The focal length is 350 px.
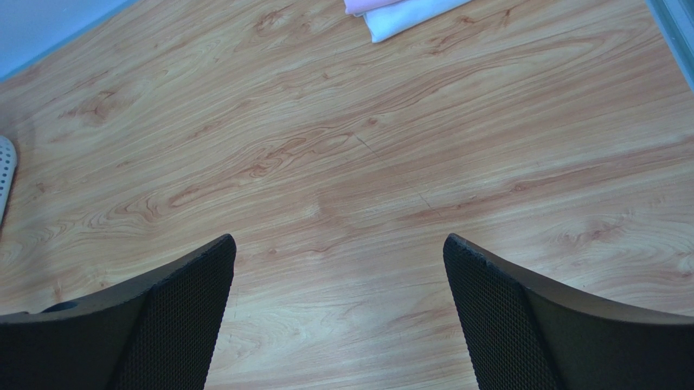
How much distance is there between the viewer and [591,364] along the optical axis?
0.200 feet

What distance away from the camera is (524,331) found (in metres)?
0.082

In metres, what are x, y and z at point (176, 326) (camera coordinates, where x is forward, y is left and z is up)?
(0.095, 0.046, -0.036)

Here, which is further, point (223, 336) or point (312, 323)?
point (223, 336)

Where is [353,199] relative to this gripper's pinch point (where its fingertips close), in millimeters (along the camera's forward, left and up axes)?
(224, -12, 11)

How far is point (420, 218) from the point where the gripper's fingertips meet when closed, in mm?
212

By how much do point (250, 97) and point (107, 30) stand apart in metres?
0.327

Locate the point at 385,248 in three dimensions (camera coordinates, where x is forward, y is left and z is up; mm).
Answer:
(354, -43, -55)

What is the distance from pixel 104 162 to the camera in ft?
1.704

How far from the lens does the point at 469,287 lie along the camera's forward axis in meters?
0.118

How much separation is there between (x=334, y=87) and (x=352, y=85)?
2.2 cm

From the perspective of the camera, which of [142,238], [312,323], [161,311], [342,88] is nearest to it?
[161,311]

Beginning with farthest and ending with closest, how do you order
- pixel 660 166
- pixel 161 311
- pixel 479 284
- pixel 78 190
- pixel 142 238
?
pixel 78 190 > pixel 142 238 > pixel 660 166 > pixel 479 284 > pixel 161 311

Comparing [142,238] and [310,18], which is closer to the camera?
[310,18]

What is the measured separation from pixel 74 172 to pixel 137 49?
217 millimetres

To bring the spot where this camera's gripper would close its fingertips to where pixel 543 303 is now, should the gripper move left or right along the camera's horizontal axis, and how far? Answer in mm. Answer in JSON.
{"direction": "right", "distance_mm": 44}

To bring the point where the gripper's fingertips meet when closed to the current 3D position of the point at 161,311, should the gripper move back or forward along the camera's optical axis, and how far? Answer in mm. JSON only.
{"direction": "back", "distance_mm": 62}

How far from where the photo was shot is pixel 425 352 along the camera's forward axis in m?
0.326

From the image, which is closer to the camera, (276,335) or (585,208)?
(585,208)

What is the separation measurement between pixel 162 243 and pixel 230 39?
28.7 centimetres

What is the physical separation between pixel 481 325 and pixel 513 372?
0.067 ft

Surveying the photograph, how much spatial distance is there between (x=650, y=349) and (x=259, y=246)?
38.4 cm

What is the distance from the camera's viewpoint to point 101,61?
21.98 inches

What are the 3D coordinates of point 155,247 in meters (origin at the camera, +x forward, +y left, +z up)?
(0.460, 0.248, -0.071)

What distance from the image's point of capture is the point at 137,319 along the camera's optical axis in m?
0.078

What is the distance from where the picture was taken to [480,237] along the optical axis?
32.4 cm

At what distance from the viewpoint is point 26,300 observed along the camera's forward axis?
53.4cm
